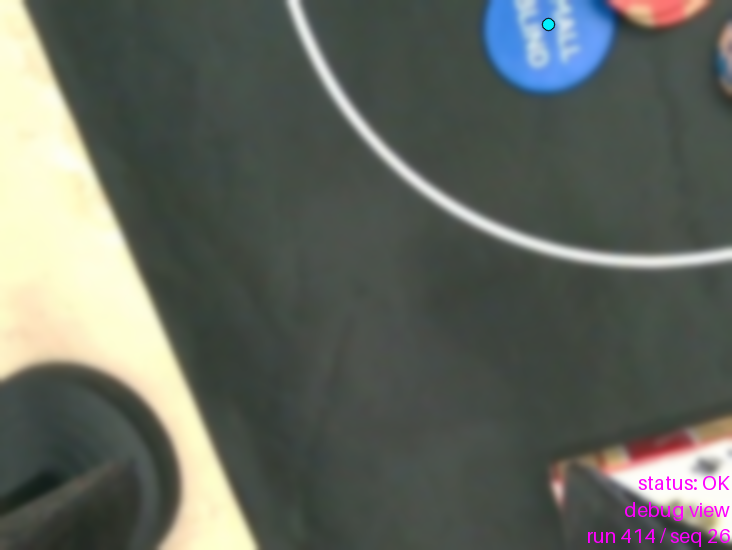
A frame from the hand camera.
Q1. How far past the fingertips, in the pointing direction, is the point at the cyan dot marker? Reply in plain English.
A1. 194 millimetres forward.

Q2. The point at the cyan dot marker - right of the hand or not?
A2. Yes.

